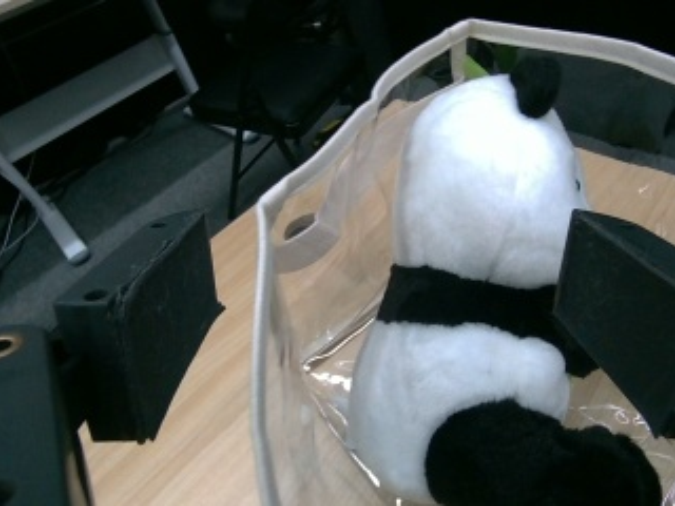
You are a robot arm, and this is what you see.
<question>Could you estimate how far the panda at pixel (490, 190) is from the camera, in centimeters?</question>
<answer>19.1</answer>
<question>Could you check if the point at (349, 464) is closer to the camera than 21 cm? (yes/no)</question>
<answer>No.</answer>
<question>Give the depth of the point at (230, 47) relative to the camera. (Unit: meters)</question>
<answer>2.051</answer>
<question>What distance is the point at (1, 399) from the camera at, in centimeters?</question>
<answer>5.7</answer>
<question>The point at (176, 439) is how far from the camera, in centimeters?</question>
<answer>35.7</answer>
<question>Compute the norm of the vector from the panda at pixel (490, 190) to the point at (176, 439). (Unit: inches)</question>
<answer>12.0</answer>
